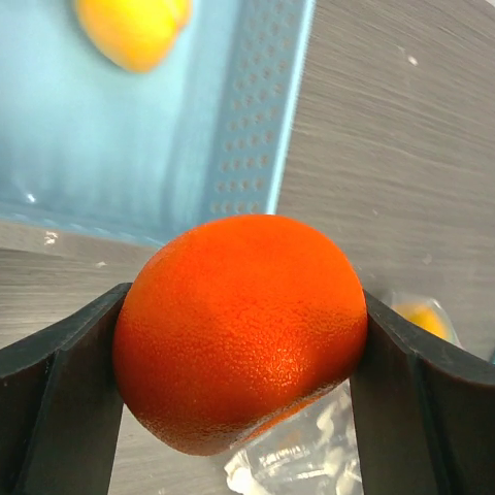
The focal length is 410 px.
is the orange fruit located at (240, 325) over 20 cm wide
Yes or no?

No

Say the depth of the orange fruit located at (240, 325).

Roughly 9.5 cm

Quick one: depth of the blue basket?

Roughly 24.3 cm

